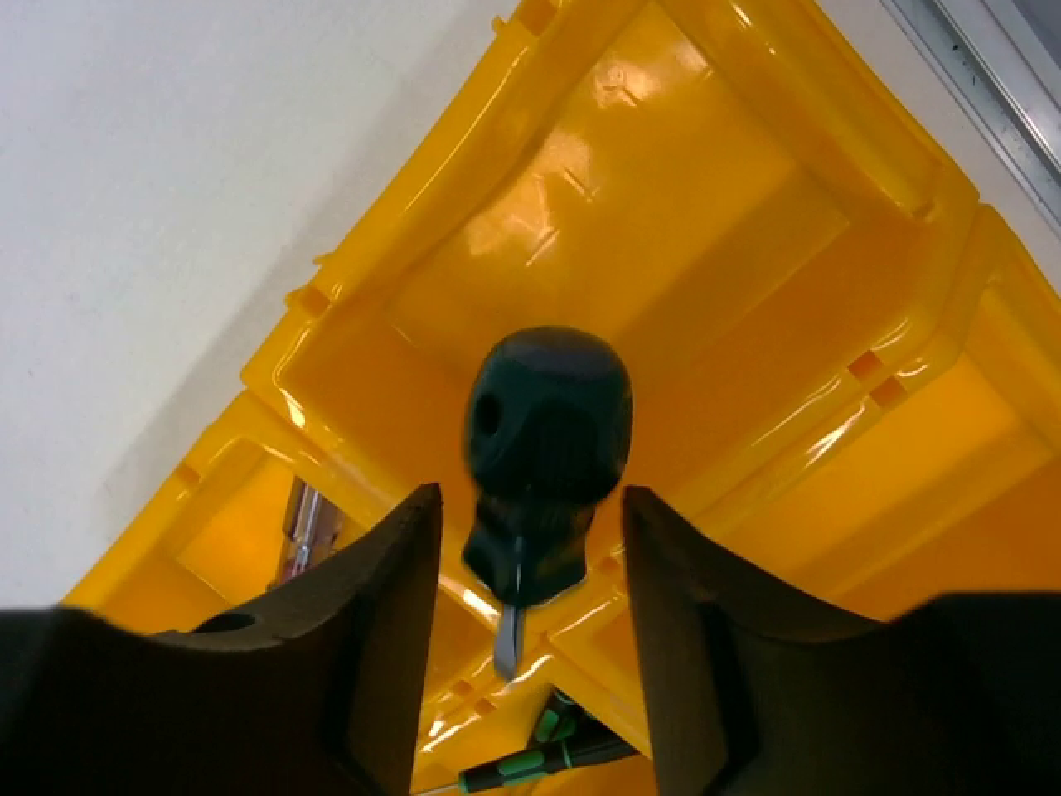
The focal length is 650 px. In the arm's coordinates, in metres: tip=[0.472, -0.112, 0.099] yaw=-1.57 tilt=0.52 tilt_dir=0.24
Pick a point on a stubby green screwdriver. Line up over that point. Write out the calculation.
Stubby green screwdriver: pixel (547, 423)
Going straight down, the gripper lands at: (530, 504)
Offset right in the image ≈ 0.005 m
Offset up in the image ≈ 0.023 m
Image right, in the arm's axes = (cos(yaw), sin(yaw)) = (cos(-1.57), sin(-1.57)) = (0.001, -1.000)
Image up, in the arm's axes = (-sin(yaw), cos(yaw)) = (1.000, 0.001)
Move = offset right × image right + offset up × image up = 0.005 × (0.001, -1.000) + 0.023 × (1.000, 0.001) = (0.023, -0.005) m
Goal = tip + move = (0.472, -0.112) + (0.023, -0.005) = (0.495, -0.117) m
Distance to move = √(0.023² + (-0.005)²) = 0.024 m
Already lined up (within 0.02 m)? 0.024 ≥ 0.02, so no
